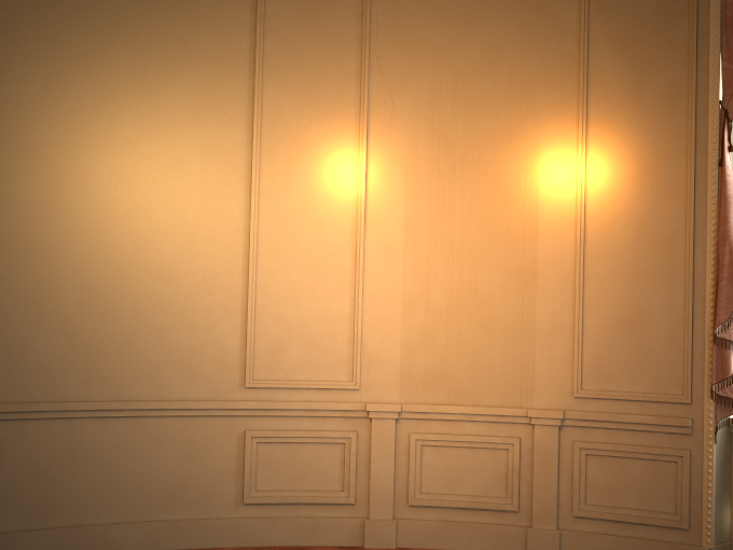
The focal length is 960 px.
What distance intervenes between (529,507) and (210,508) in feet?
6.37

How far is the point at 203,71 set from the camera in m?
5.97

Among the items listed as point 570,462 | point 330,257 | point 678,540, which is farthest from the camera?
point 330,257

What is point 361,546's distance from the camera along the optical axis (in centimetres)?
590

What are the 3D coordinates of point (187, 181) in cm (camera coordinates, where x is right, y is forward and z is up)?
(-109, 592, 57)

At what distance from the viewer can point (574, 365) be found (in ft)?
18.7

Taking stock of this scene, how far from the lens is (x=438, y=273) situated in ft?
19.6

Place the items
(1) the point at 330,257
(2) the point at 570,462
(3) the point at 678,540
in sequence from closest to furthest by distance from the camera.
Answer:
1. (3) the point at 678,540
2. (2) the point at 570,462
3. (1) the point at 330,257

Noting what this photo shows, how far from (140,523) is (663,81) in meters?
4.03

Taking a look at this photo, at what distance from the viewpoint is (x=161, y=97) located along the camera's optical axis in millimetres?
5891

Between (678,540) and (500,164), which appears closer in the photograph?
(678,540)

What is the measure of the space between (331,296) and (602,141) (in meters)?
1.91

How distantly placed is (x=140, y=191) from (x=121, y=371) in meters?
1.08

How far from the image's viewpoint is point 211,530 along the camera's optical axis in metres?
5.82

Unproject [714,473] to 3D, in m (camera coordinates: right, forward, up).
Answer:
(1.94, 5.21, -1.11)

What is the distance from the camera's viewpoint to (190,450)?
584 centimetres

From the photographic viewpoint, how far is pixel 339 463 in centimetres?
596

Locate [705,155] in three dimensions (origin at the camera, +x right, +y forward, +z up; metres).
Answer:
(1.93, 5.36, 0.68)

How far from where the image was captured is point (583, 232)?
5.70m

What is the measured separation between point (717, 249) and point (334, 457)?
2612 millimetres

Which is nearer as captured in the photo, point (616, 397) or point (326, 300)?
point (616, 397)

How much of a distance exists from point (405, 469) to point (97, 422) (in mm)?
1862

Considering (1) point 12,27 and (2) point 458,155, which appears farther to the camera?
(2) point 458,155
